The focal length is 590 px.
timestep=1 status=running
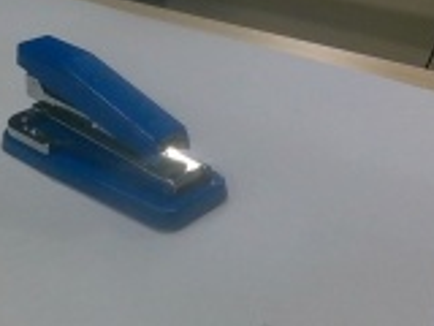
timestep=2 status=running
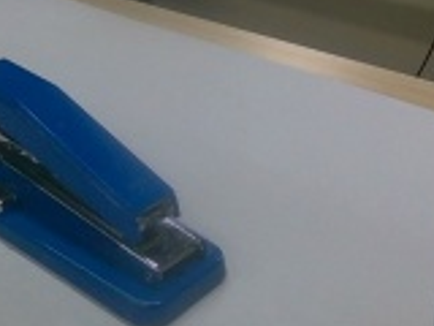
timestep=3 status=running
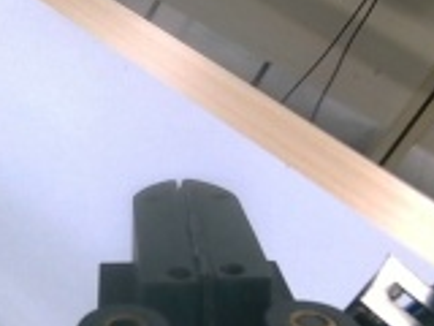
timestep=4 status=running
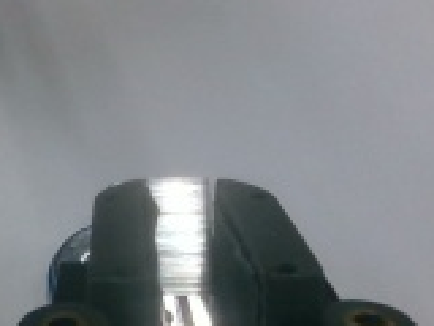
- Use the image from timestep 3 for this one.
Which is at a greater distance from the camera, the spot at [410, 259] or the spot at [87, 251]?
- Out of the spot at [410, 259] and the spot at [87, 251], the one further from the camera is the spot at [410, 259].
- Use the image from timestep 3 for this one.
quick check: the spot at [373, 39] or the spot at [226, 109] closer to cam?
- Of the two, the spot at [373, 39] and the spot at [226, 109], the one nearest the camera is the spot at [226, 109].
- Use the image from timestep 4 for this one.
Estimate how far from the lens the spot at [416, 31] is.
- The estimated depth of the spot at [416, 31] from the camera is 10.7 inches.
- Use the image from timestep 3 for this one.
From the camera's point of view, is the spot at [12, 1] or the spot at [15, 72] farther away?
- Between the spot at [12, 1] and the spot at [15, 72], the one that lies farther from the camera is the spot at [12, 1].
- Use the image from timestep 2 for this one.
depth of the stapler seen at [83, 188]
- Along the camera's viewing axis, the stapler seen at [83, 188] is 8.6 inches out.
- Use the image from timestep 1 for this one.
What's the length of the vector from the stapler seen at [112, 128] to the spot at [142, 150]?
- From the stapler seen at [112, 128] to the spot at [142, 150] it is 0.8 inches.
